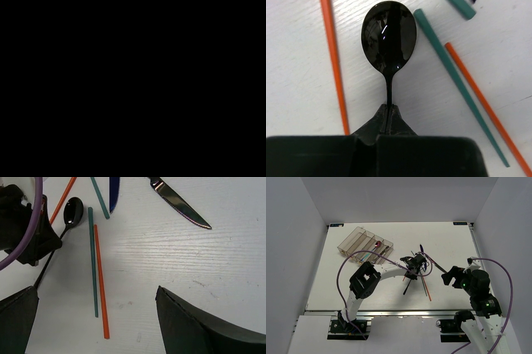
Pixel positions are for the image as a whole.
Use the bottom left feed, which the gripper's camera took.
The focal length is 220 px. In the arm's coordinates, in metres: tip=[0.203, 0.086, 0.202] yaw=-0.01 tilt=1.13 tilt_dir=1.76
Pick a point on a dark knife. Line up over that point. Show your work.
Dark knife: pixel (165, 188)
Spot straight below the gripper: (152, 304)
Error right in the image ≈ 0.028 m
Error up in the image ≈ 0.175 m
Image right, in the arm's axes = (cos(yaw), sin(yaw)) = (cos(-0.01), sin(-0.01)) = (1.000, -0.010)
Image up, in the arm's axes = (-sin(yaw), cos(yaw)) = (0.010, 1.000)
Move = error right · image right + error up · image up = 0.028 · (1.000, -0.010) + 0.175 · (0.010, 1.000) = (0.030, 0.175) m
New position = tip + move = (0.203, 0.086) + (0.030, 0.175) = (0.233, 0.261) m
Length of the move = √(0.030² + 0.175²) = 0.178 m
Lined up already (within 0.02 m)? 0.178 ≥ 0.02, so no
